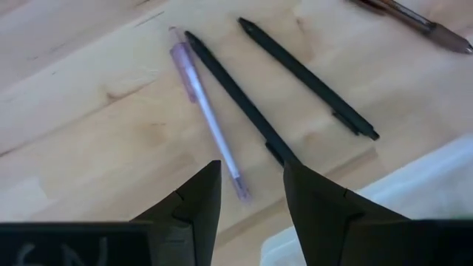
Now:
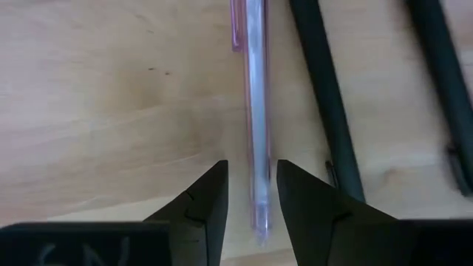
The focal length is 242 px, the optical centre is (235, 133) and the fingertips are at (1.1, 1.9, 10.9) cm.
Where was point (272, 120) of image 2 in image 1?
[225, 130]
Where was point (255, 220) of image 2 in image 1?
[237, 190]
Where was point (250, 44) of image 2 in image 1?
[198, 96]
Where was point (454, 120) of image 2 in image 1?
[324, 97]
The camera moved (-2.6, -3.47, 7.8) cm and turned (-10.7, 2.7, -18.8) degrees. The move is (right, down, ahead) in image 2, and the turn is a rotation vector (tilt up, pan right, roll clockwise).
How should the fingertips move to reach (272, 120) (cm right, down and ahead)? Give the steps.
Match in image 1: (225, 130)
Lens distortion: small
With the camera's turn undone = (225, 130) rotated by (10.7, -2.7, 18.8) degrees = (222, 80)
Parallax in x = 222 - 272 = -50 px
Pixels from centre = 222 - 235 = -13 px
Depth = (focal length * move right - pixels from centre * move ahead) / parallax = (242 * (-2.6) - (-13) * 7.8) / (-50) = (-629.2 - (-101.4)) / (-50) = -527.8 / (-50) = 10.6 cm
Right of the camera = (x - centre x) * depth / focal length = (272 - 235) * 10.6 / 242 = 1.6 cm
Down from the camera = (y - centre y) * depth / focal length = (120 - 133) * 10.6 / 242 = -0.6 cm
Offset = (right, down, depth) - fingertips = (1.6, -0.6, 10.6) - (1.1, 1.9, 10.9) = (0.5, -2.5, -0.3) cm
Between the fingers? no
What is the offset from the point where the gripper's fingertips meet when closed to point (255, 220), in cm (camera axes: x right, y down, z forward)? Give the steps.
Match in image 1: (237, 190)
Lens distortion: small
With the camera's turn undone = (237, 190) rotated by (10.7, -2.7, 18.8) degrees = (215, 140)
Parallax in y = 140 - 220 = -80 px
Pixels from centre = 140 - 133 = 7 px
Depth = (focal length * move down - pixels from centre * move ahead) / parallax = (242 * (-3.47) - 7 * 7.8) / (-80) = (-839.74 - 54.6) / (-80) = -894.34 / (-80) = 11.2 cm
Right of the camera = (x - centre x) * depth / focal length = (255 - 235) * 11.2 / 242 = 0.9 cm
Down from the camera = (y - centre y) * depth / focal length = (220 - 133) * 11.2 / 242 = 4.0 cm
Offset = (right, down, depth) - fingertips = (0.9, 4.0, 11.2) - (1.1, 1.9, 10.9) = (-0.2, 2.1, 0.3) cm
Between the fingers? no
